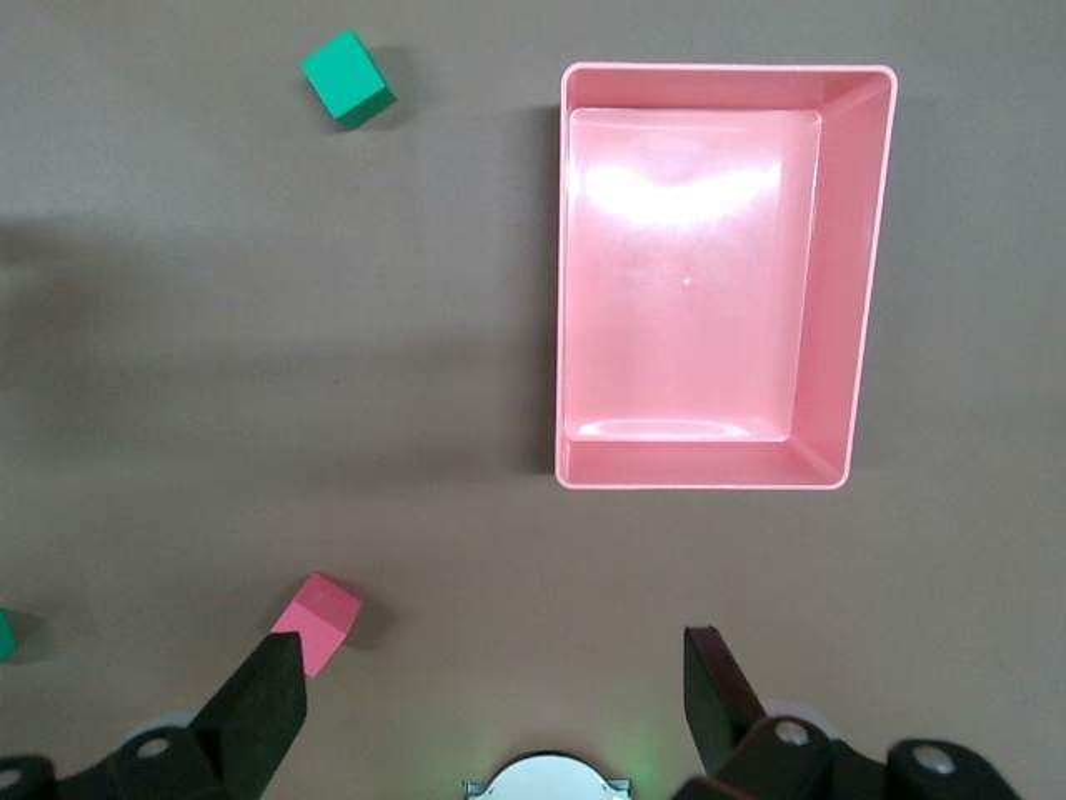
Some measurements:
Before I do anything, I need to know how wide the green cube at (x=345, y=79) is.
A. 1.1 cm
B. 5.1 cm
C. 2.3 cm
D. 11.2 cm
B
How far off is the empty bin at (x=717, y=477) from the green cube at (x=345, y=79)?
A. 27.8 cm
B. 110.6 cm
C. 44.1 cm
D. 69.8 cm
C
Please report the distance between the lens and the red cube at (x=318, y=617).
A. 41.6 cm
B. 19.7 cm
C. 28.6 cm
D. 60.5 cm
D
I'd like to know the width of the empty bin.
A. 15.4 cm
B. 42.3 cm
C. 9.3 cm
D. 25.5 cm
D
